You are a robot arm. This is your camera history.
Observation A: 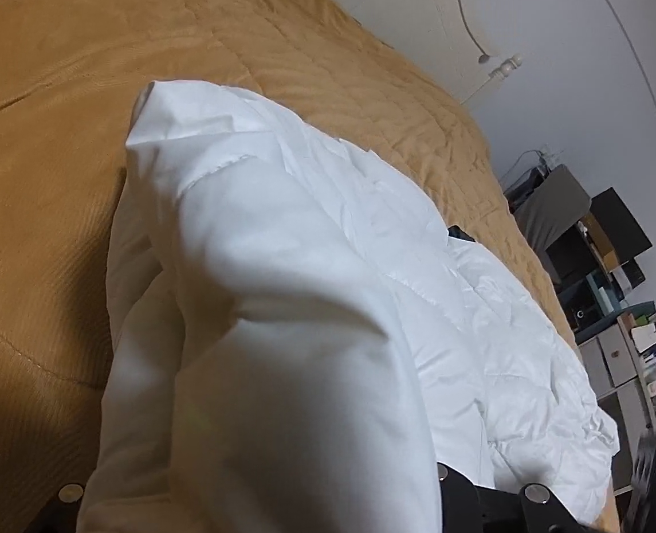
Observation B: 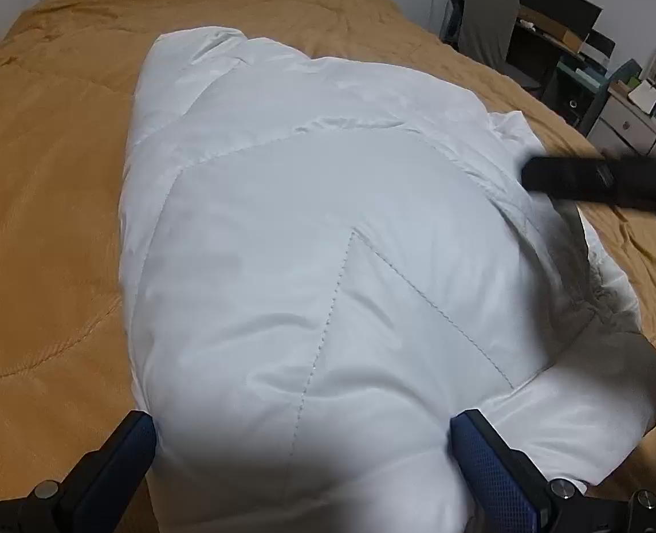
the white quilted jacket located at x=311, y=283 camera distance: 125 mm
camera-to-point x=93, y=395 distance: 170 mm
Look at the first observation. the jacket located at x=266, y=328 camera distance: 65 mm
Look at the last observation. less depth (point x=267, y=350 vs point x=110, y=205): point x=267, y=350
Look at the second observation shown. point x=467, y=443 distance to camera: 103 mm
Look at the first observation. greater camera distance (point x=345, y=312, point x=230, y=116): point x=230, y=116
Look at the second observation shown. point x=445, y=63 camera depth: 904 mm
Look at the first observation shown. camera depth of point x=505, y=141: 2029 mm
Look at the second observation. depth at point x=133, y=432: 86 mm
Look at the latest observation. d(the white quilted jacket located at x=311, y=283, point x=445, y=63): 1062 mm
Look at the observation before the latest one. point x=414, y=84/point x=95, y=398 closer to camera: point x=95, y=398
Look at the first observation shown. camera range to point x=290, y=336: 63 mm
